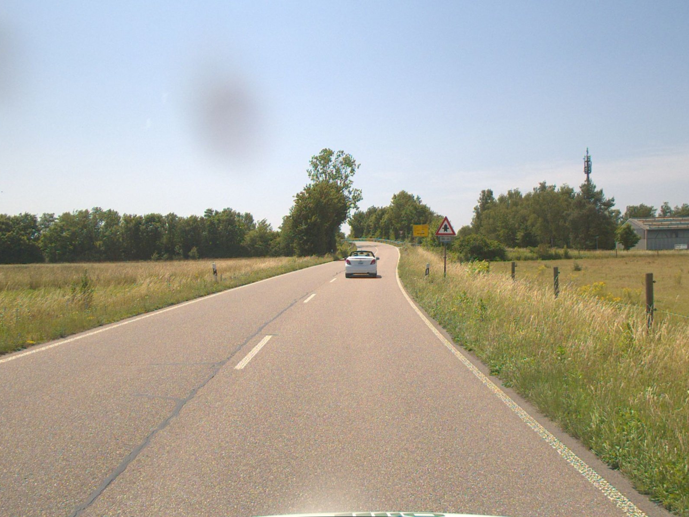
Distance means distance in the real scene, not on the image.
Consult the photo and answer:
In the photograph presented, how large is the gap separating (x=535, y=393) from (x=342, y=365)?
9.72 feet

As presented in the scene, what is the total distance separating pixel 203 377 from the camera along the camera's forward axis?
27.9ft

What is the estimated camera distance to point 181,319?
15.7 m

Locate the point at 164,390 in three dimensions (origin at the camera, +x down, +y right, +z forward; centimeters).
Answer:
(140, -199, 772)

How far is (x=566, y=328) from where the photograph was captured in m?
11.2

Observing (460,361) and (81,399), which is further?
(460,361)

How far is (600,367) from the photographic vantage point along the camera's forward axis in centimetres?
832

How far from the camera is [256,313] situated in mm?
17232

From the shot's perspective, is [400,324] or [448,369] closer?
[448,369]

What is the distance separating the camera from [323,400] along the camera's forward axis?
736cm

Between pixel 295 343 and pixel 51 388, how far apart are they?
4732 mm

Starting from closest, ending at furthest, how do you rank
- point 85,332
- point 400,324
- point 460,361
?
point 460,361 → point 85,332 → point 400,324

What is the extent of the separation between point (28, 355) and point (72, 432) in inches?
189

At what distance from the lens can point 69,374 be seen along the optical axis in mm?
8685

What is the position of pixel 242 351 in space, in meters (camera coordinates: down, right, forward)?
(1.36, -1.56, 10.65)

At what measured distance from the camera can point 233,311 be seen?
1794cm

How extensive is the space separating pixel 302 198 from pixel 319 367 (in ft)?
223

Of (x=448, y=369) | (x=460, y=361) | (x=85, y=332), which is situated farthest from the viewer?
(x=85, y=332)

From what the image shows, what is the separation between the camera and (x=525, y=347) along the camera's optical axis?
9580mm

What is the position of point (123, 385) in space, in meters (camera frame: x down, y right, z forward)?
(1.40, -2.55, 8.07)

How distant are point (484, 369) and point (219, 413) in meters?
4.15

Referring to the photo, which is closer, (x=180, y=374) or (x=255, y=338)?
(x=180, y=374)

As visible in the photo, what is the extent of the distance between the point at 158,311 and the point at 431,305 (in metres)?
6.99
